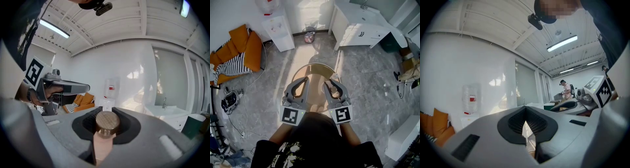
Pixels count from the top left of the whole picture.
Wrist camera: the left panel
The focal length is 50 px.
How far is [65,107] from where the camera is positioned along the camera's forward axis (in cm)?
124.0

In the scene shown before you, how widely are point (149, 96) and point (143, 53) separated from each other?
117.6cm

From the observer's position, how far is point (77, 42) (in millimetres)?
1691

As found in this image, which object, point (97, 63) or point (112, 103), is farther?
point (97, 63)

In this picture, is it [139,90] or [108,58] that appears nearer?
[139,90]

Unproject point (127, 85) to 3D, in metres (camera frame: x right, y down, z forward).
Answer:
(0.547, 0.070, 1.202)

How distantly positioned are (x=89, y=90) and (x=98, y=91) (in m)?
0.393

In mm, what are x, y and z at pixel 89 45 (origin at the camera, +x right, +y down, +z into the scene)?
(-751, -1658, 1876)

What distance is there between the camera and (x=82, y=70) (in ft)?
6.675

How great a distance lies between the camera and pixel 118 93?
1.275 metres

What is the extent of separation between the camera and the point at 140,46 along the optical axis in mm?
1127

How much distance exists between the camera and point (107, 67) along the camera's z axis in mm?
1506

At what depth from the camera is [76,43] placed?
175.1cm

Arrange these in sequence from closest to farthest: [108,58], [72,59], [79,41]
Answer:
1. [108,58]
2. [79,41]
3. [72,59]

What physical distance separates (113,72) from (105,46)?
114.2cm

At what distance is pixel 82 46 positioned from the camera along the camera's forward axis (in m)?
1.962

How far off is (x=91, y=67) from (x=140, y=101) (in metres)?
1.948
